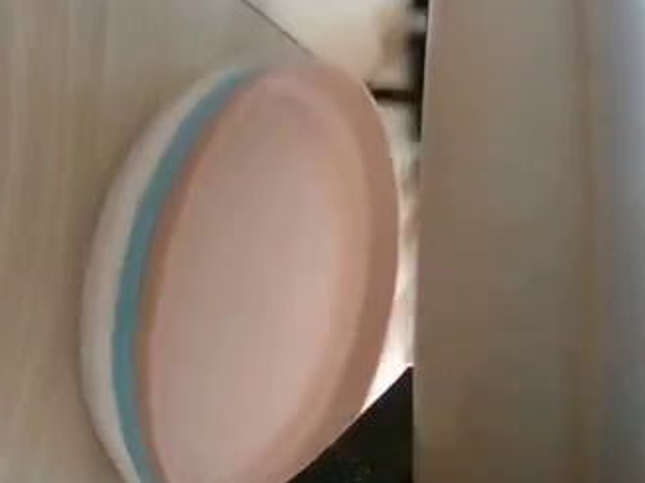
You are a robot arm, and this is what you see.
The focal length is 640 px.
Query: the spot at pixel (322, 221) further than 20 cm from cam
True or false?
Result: True
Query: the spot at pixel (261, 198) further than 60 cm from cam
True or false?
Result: False
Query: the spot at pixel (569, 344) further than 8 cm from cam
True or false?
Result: False
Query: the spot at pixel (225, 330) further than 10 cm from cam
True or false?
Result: True
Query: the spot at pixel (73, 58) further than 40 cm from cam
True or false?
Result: False
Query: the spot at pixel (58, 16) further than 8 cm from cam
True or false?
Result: True
